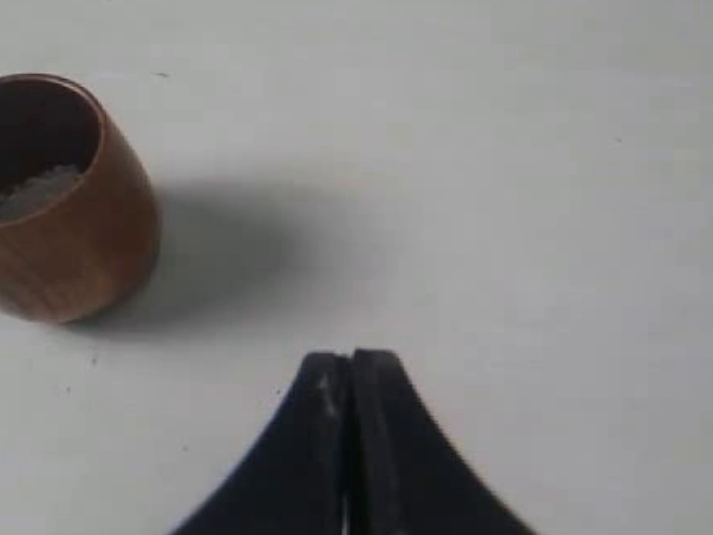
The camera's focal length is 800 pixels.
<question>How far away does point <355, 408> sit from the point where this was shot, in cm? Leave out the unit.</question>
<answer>9.9</answer>
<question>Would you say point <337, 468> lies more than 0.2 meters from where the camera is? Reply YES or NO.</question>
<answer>NO.</answer>
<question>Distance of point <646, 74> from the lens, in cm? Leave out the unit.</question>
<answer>38.0</answer>
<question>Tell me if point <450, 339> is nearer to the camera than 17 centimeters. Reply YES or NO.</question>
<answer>NO.</answer>
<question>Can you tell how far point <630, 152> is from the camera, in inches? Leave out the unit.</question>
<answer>14.1</answer>
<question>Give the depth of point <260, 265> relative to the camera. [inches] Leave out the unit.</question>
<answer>13.2</answer>
